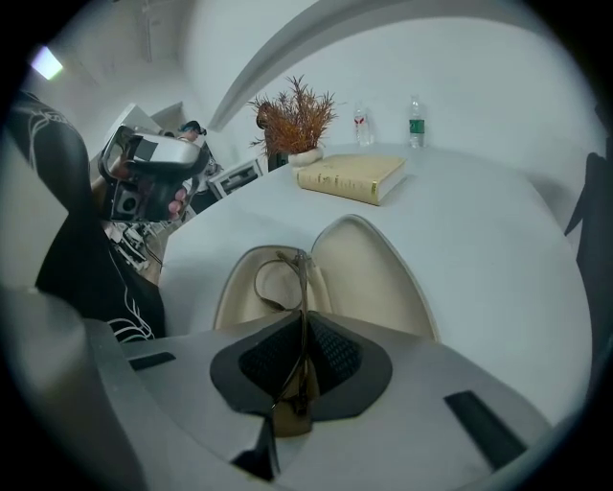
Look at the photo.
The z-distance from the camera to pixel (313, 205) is 29 cm.
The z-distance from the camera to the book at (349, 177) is 25 cm.
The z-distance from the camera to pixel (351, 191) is 25 cm.
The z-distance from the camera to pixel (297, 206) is 30 cm.
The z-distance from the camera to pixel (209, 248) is 28 cm.
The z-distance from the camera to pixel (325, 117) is 30 cm.
